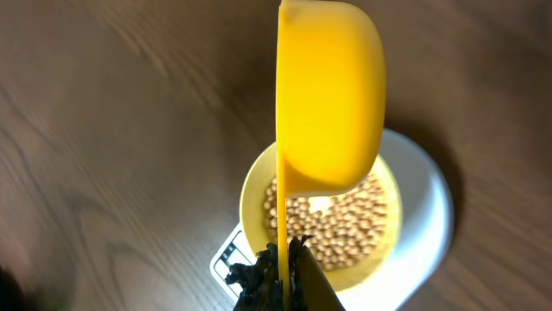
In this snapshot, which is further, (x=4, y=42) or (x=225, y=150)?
(x=4, y=42)

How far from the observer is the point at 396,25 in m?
0.314

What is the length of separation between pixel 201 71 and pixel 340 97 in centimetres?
33.7

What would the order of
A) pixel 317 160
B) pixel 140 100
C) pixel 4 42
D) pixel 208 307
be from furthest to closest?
1. pixel 4 42
2. pixel 140 100
3. pixel 208 307
4. pixel 317 160

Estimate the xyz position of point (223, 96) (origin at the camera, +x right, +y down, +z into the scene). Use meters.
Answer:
(-0.060, -0.068, 0.375)

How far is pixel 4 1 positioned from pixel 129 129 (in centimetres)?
40.2

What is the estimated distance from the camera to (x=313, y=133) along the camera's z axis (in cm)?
8.3

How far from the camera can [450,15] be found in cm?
29.7

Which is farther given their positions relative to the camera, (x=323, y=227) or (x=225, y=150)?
(x=225, y=150)

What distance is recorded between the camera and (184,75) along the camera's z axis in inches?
15.72

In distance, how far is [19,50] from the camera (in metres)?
0.534

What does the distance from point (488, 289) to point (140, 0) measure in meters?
0.518

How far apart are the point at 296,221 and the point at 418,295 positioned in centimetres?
12.3

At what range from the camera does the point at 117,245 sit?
400 mm

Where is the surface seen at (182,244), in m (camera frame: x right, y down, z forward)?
(-0.106, 0.101, 0.366)

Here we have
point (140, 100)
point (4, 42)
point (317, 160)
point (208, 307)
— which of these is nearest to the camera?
point (317, 160)

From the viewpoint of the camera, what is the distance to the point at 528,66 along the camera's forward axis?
0.269m

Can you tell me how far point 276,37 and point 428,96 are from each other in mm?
172

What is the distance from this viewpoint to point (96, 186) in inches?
16.81

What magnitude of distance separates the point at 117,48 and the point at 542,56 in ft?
1.587

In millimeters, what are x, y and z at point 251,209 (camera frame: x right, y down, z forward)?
(-20, 44, 260)

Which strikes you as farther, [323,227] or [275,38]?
[275,38]

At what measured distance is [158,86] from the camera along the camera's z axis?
1.352 ft
